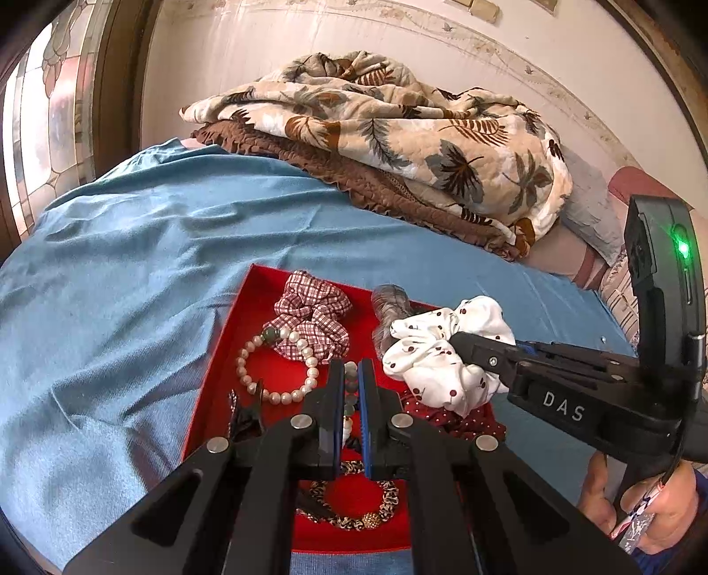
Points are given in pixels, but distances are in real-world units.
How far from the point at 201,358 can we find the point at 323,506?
0.484 ft

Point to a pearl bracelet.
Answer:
(275, 367)

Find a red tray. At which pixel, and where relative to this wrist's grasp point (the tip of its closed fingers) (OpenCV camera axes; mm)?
[248, 300], offset (-97, -30, 112)

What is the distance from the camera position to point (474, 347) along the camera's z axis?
0.474 ft

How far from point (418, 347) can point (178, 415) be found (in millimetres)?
178

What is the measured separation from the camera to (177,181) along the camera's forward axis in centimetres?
39.5

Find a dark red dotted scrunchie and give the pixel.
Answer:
[460, 420]

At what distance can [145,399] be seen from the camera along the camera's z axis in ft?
0.492

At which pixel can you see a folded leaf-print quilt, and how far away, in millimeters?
(398, 123), 468 millimeters

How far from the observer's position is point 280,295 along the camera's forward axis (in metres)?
0.268

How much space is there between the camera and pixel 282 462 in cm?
6.0

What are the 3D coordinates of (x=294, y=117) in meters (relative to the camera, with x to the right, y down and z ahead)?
(-0.113, -0.353, 0.444)

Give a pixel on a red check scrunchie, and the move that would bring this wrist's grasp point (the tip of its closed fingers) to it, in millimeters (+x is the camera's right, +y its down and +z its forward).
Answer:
(314,309), offset (-33, -23, 112)

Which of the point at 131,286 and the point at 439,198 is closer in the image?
the point at 131,286

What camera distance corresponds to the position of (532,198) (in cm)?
50.0

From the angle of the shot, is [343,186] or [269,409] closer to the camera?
[269,409]

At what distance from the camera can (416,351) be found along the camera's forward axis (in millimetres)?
156

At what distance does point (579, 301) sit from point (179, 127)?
4.621 ft

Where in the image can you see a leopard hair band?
[354, 523]

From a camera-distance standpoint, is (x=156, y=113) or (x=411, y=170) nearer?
(x=411, y=170)

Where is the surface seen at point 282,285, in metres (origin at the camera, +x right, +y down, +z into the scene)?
(-0.069, -0.011, 0.265)

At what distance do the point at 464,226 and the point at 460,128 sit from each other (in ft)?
0.715

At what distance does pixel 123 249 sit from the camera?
0.798ft
